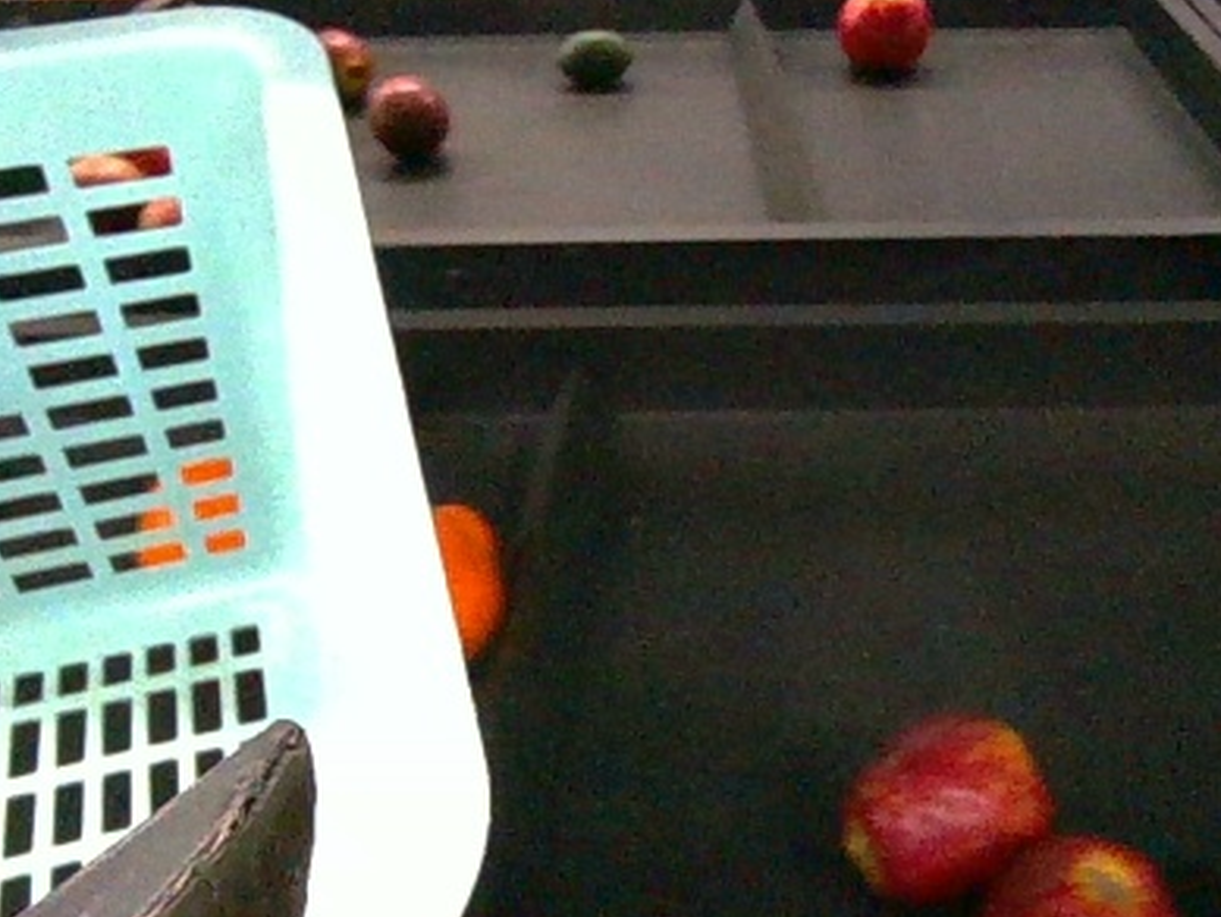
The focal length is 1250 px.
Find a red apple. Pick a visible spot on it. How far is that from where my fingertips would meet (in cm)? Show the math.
Where the fingertips would meet: at (822, 776), depth ≈ 10.0 cm
Red apple: at (880, 26), depth ≈ 111.0 cm
Forward = object depth - fingertip depth = 111.0 - 10.0 = 101.0 cm
Right of the fingertips ≈ 13.1 cm
Down from the fingertips ≈ -44.0 cm
Distance = √(forward² + right² + down²) = √(101.0² + 13.1² + (-44.0)²) = 110.9 cm
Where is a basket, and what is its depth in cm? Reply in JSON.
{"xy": [36, 516], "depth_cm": 39.3}
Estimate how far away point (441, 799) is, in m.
0.174
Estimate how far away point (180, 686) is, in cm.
40.3
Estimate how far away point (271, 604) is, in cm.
42.7
